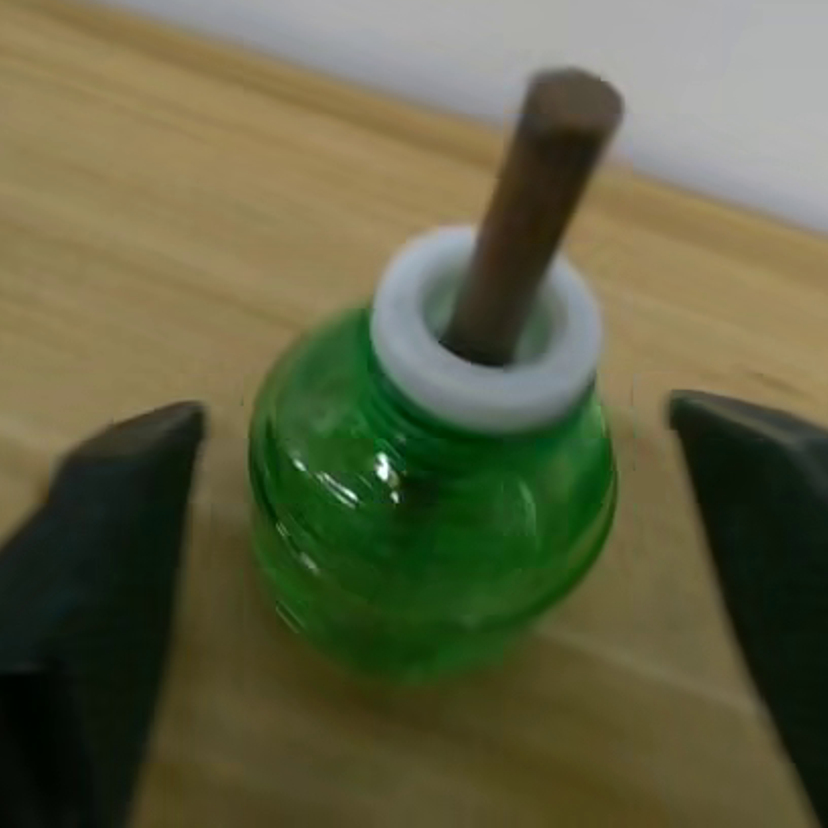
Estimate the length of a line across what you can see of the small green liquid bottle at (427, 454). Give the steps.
True span ~ 3.9 cm
Edge pixels: (250, 474), (608, 435)
Apparent span = sqrt((608 - 250)**2 + (474 - 435)**2) = 360 px
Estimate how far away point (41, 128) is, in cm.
14.6
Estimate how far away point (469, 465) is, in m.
0.077
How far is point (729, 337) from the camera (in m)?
0.137
